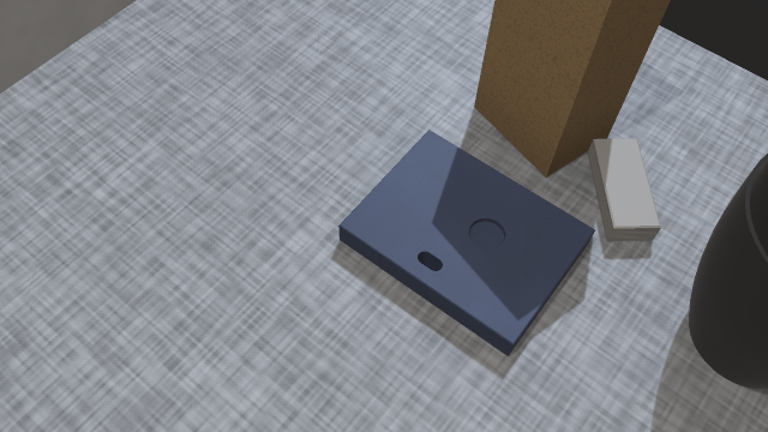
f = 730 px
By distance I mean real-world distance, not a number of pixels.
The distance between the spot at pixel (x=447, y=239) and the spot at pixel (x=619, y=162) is 0.10 metres.
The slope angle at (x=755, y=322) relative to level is 86°.
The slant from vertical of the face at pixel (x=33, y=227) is 90°.
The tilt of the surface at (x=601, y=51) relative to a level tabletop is 90°.
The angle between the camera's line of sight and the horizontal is 58°.
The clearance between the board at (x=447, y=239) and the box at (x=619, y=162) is 0.01 metres.
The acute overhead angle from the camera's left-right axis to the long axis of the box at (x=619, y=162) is 88°.
